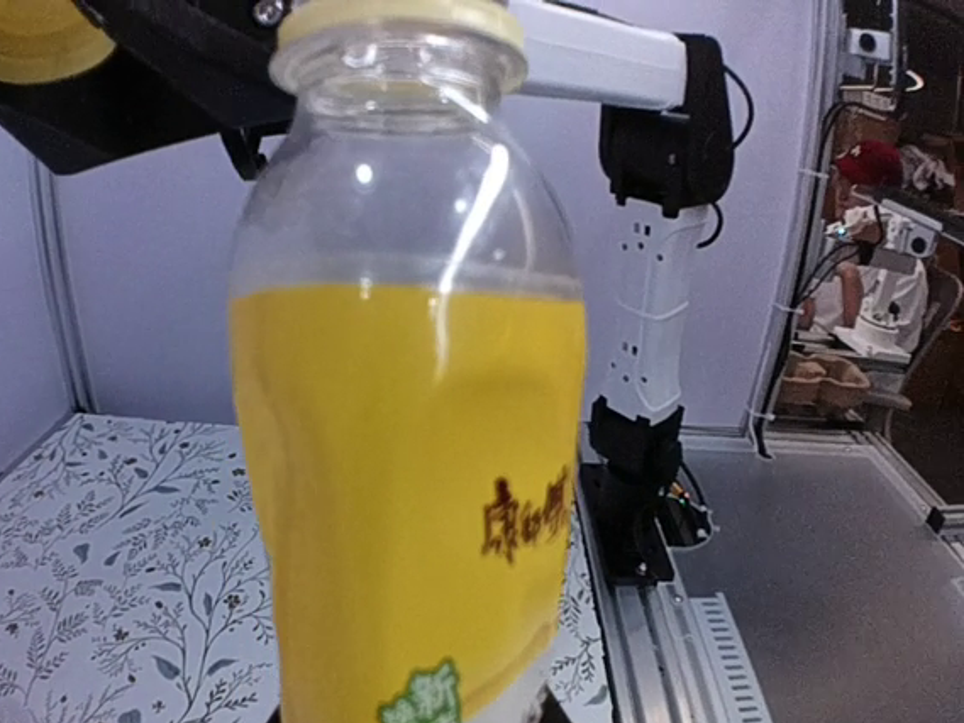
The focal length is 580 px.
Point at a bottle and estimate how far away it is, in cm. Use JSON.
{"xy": [409, 303], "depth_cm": 4.6}
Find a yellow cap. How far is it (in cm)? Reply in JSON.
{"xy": [487, 26], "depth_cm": 5.7}
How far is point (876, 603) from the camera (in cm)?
44.2
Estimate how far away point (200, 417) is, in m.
0.829
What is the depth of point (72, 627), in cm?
42.3
